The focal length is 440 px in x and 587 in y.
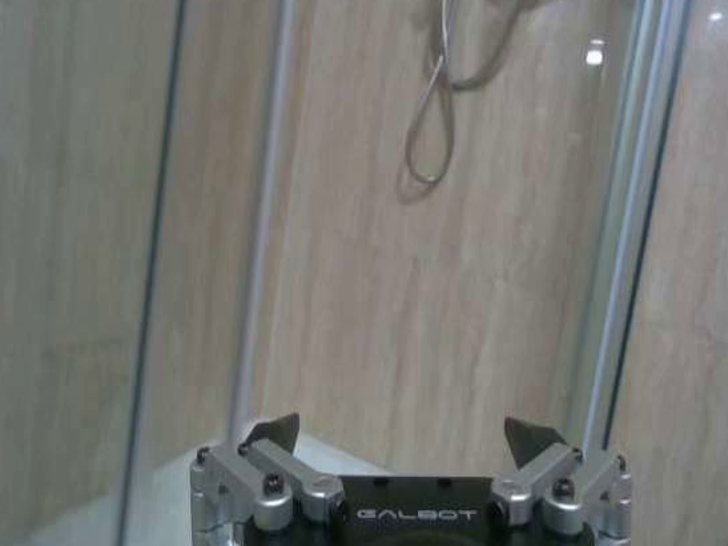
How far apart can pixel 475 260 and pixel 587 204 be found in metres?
0.278

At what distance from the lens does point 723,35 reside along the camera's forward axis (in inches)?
37.22

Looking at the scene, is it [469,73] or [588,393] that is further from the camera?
[469,73]

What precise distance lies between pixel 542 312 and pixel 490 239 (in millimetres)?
184

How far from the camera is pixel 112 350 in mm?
799

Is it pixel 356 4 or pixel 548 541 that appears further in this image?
pixel 356 4

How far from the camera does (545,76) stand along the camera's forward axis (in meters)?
1.064

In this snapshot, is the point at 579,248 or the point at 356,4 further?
the point at 356,4

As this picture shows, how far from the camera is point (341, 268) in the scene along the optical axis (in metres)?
1.216

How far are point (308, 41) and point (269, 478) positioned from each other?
1212mm

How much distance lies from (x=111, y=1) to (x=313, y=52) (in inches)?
24.17

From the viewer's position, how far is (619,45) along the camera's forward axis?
3.149 feet

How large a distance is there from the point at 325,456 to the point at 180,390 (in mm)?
420

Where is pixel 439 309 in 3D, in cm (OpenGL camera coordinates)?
(19.9, -7.1, -113.0)

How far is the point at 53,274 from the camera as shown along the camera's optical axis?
686 millimetres

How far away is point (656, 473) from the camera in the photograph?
97.1 cm

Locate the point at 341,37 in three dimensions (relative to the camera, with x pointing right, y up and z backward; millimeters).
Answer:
(-60, 489, -1228)

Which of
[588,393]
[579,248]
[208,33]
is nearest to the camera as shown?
[588,393]

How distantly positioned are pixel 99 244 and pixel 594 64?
42.60 inches

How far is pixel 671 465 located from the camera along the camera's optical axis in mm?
961

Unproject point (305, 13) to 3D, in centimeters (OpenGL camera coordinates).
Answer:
(-15.7, 52.9, -121.2)

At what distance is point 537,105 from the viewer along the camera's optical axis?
3.504 feet

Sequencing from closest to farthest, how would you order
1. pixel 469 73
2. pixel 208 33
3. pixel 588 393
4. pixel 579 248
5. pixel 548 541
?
pixel 548 541 → pixel 588 393 → pixel 208 33 → pixel 579 248 → pixel 469 73
